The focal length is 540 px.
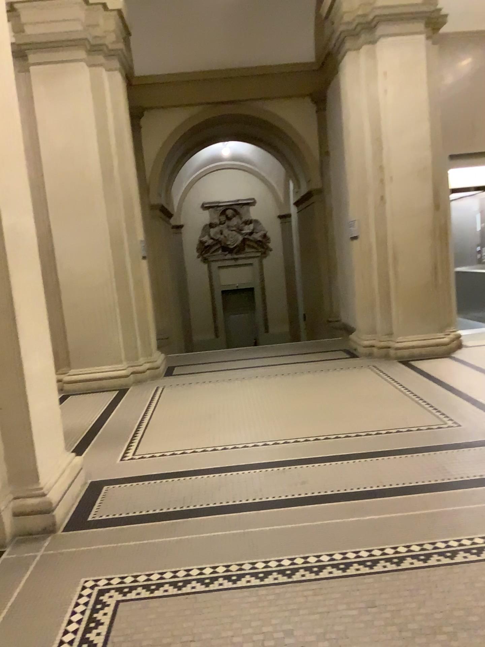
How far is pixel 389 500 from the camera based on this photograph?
3.05 m

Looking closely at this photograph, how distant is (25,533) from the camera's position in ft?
9.86

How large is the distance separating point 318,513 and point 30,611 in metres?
1.51

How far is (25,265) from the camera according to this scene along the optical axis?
3225mm

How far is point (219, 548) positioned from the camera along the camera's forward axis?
2.72m

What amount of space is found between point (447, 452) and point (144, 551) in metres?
2.14

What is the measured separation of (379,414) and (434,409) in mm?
462

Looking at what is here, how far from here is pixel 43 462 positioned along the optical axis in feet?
10.6

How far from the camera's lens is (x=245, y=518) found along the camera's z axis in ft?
9.88

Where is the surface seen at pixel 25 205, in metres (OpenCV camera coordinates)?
(-1.32, -0.68, 3.28)

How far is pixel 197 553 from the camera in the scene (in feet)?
8.85

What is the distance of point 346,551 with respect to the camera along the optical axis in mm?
2588

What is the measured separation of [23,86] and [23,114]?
0.18m

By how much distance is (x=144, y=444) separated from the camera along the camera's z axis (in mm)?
4395

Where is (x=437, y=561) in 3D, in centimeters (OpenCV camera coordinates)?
(89, 112, 244)

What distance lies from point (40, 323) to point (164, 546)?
4.81 ft

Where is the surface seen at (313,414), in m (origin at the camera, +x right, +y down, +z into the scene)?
(0.64, 0.88, 4.79)

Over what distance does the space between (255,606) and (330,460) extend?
1618mm
